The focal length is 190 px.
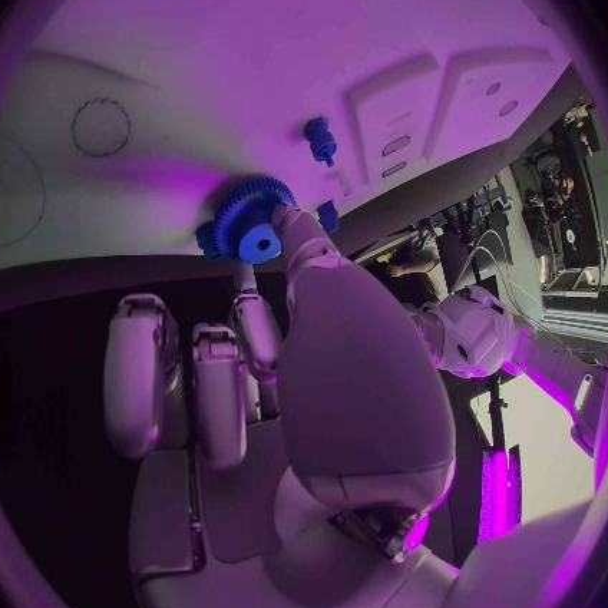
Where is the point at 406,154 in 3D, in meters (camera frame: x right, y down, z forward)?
(0.087, -0.099, 0.131)

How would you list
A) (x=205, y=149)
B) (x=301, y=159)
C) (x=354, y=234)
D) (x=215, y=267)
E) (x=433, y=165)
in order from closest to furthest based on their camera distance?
(x=205, y=149) → (x=301, y=159) → (x=433, y=165) → (x=215, y=267) → (x=354, y=234)

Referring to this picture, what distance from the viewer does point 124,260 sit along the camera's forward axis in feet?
0.410

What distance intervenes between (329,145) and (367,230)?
0.328 metres

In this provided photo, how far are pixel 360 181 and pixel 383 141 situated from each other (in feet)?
0.202

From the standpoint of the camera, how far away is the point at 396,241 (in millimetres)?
1450

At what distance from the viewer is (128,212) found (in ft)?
0.249

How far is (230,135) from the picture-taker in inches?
2.87

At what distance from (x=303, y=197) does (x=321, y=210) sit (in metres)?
0.036

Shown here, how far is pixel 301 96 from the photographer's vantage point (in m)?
0.068

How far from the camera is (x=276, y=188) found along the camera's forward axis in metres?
0.116

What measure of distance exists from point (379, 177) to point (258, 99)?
13.2 cm

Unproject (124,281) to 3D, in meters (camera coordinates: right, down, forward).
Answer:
(-0.192, -0.020, 0.152)

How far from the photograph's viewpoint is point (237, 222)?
4.64 inches

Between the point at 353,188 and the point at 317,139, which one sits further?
the point at 353,188

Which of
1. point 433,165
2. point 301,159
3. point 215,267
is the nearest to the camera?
point 301,159

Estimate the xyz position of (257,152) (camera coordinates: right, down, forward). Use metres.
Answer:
(-0.025, -0.066, 0.091)

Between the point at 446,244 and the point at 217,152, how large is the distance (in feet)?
4.919

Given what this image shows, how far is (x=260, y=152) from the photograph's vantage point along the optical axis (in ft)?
0.304

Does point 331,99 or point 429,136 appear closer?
point 331,99

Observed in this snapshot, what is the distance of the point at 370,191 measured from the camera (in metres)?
0.199

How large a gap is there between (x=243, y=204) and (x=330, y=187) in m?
0.088

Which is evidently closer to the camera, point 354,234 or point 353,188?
point 353,188
